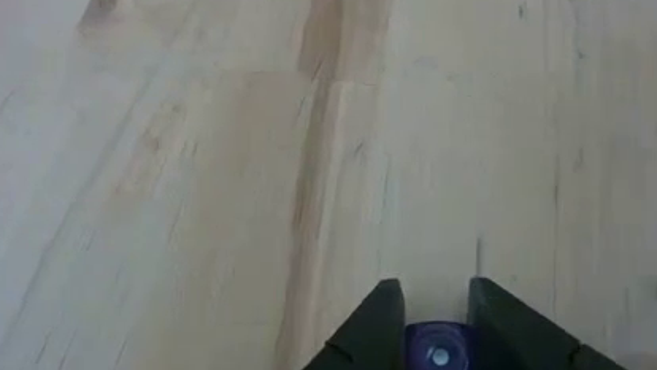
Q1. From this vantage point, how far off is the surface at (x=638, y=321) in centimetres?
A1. 9.9 centimeters

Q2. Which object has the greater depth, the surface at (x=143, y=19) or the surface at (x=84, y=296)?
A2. the surface at (x=143, y=19)

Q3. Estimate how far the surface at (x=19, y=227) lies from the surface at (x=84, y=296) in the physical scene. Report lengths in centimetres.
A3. 2.4 centimeters

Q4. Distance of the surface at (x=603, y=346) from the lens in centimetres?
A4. 9.8 centimeters

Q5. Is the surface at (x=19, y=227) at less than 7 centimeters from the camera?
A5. no

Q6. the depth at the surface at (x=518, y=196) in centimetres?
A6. 11.5 centimeters

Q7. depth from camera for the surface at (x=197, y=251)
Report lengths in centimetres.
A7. 11.8 centimeters

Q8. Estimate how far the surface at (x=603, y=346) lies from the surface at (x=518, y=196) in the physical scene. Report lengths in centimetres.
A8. 3.7 centimeters

